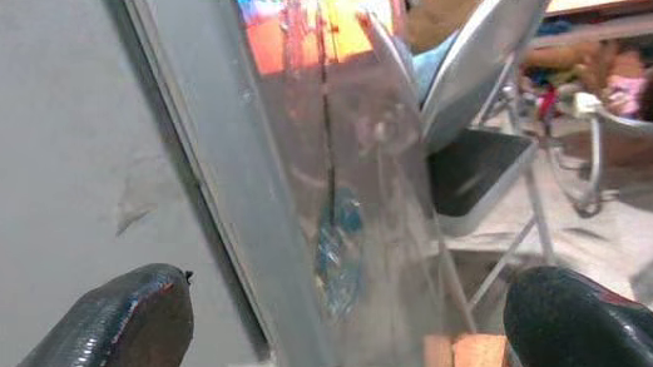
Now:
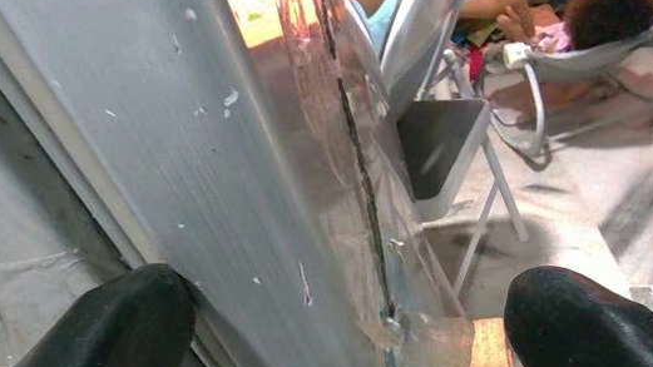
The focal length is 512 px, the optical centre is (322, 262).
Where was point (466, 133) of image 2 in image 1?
[507, 166]
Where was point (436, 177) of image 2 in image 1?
[470, 199]
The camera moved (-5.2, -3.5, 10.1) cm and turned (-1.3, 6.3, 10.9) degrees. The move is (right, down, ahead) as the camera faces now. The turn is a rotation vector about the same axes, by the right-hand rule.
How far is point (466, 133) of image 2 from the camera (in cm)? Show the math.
In image 1: (507, 166)
Lens distortion: small
Corrected for the turn = (507, 166) rotated by (1.3, -6.3, -10.9) degrees = (425, 130)
Disparity in x = 425 − 466 = -41 px
Pixels from centre = 425 − 322 = 103 px
Depth = (focal length × move right − pixels from centre × move ahead) / disparity = (512 × (-5.2) − 103 × 10.1) / (-41) = (-2662.4 − 1040.3) / (-41) = -3702.7 / (-41) = 90.3 cm
